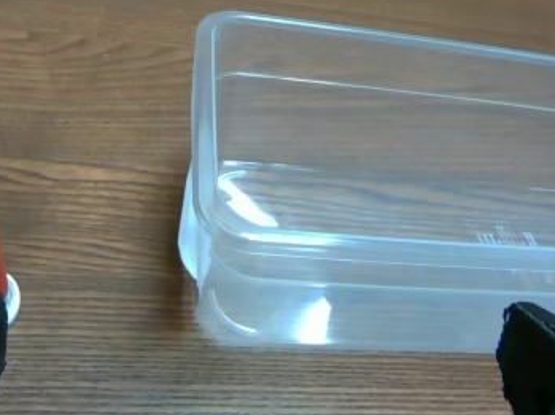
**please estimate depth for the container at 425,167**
323 mm

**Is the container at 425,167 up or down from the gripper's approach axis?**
down

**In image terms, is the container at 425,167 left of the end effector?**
no

